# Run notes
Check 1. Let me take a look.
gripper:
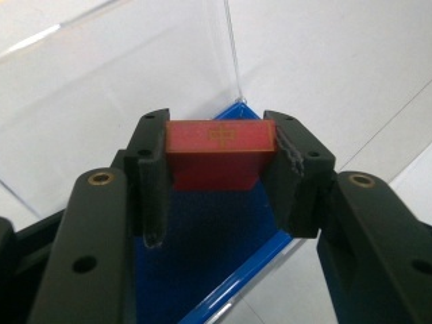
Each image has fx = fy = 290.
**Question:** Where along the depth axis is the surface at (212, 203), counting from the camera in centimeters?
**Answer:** 16.0 cm

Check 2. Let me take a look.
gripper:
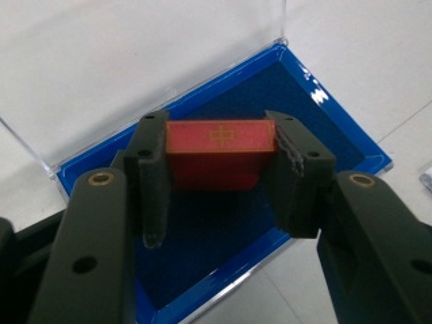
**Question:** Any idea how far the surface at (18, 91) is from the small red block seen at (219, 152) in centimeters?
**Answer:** 13.1 cm

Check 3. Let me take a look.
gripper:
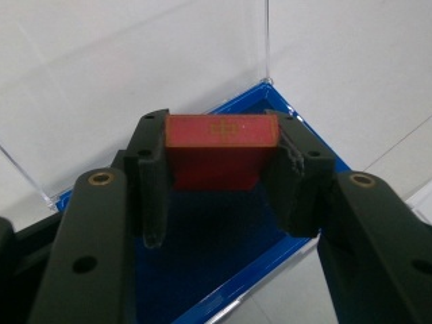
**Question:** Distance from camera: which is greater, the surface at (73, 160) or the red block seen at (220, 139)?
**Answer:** the surface at (73, 160)

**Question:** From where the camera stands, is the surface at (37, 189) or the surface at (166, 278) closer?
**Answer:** the surface at (166, 278)

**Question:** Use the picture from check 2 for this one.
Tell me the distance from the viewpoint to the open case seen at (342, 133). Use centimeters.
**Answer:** 14.6 cm

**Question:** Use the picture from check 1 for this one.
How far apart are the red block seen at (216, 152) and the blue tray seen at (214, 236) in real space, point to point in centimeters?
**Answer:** 6.8 cm

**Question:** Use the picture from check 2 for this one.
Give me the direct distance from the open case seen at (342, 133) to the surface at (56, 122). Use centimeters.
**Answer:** 14.6 cm

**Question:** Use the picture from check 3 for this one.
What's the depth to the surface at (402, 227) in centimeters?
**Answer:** 6.5 cm

